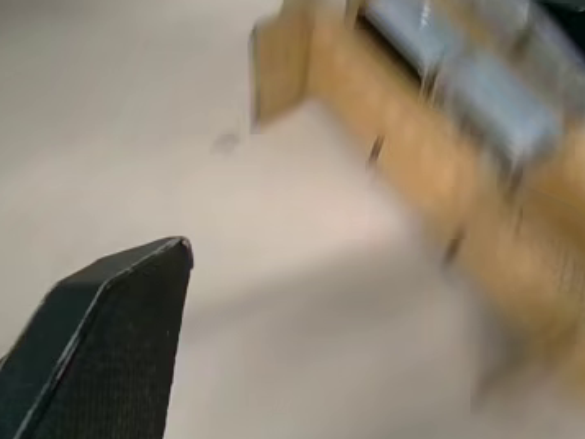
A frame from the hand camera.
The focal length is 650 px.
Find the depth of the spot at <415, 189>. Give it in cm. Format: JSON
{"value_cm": 22.8}

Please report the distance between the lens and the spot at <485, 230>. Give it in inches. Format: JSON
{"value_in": 8.1}

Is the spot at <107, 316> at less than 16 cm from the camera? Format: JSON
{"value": true}

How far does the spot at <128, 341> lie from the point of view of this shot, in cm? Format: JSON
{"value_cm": 7.9}

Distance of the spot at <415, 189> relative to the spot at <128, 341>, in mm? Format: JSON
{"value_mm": 163}

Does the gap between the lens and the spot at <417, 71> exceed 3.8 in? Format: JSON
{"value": true}

